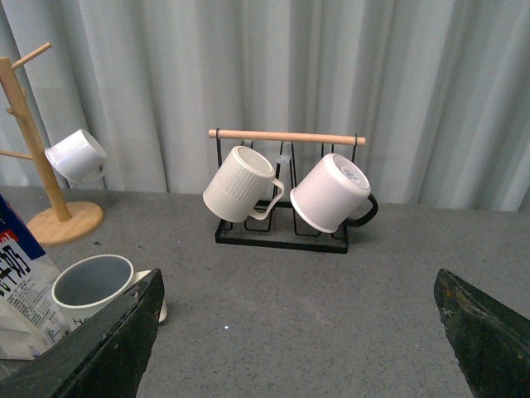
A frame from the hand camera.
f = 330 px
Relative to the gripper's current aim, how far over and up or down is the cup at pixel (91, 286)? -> Left 21.4 centimeters, then down 20.8 centimeters.
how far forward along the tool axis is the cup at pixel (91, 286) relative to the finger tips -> 20.8 centimeters.
